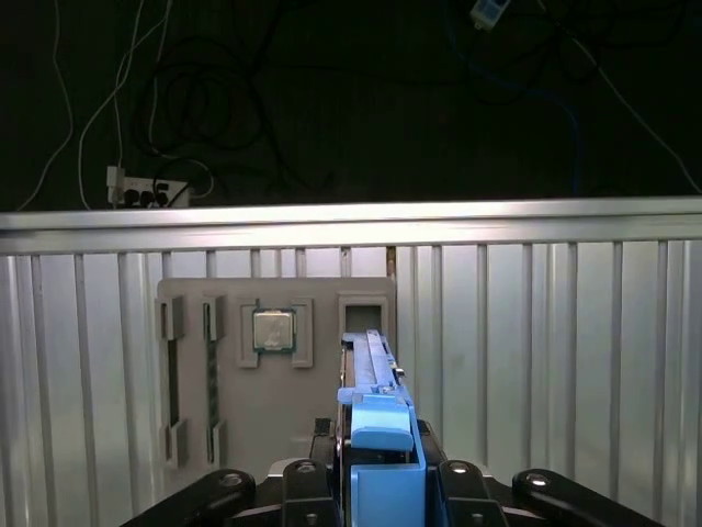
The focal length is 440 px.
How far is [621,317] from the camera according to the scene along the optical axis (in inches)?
15.14

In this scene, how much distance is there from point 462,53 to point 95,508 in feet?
4.142

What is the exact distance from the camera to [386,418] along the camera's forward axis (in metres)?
0.126

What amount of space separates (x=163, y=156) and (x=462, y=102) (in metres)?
0.852

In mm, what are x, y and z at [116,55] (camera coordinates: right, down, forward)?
(-660, -603, 1210)

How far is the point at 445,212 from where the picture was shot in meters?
0.379

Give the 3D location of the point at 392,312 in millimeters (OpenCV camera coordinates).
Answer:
(36, 37, 378)

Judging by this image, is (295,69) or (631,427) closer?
(631,427)

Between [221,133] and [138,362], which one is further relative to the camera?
[221,133]

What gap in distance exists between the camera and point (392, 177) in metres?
1.214

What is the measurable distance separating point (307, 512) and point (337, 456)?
0.036 m

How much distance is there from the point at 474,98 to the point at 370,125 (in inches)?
11.76

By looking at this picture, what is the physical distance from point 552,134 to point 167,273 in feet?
3.798

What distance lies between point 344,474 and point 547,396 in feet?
1.076

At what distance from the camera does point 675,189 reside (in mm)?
1218

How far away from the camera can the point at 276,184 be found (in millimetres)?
1220

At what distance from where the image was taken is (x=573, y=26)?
1.177 metres

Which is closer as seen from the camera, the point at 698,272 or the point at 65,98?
the point at 698,272

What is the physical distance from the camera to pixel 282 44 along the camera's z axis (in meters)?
1.194

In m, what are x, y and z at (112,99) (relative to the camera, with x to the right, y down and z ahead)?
(-0.676, -0.482, 1.218)

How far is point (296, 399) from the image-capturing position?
1.241ft
